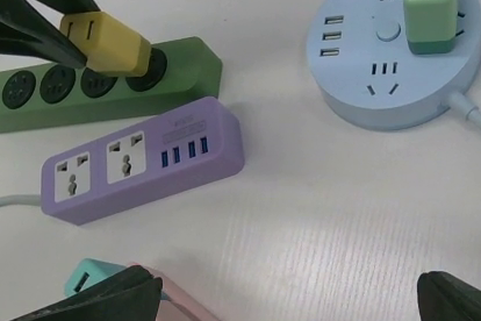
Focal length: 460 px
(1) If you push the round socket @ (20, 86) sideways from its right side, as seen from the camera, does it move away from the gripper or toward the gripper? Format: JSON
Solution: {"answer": "away from the gripper"}
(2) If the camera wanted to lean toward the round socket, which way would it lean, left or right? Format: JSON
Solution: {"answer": "left"}
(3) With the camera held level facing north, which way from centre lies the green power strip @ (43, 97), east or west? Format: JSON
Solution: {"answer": "west"}
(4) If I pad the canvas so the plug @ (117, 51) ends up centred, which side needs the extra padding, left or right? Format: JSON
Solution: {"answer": "left"}
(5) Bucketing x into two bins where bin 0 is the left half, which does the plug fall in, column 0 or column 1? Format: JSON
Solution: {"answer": "column 0"}
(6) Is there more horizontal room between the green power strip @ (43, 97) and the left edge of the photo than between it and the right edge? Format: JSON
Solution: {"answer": "no"}
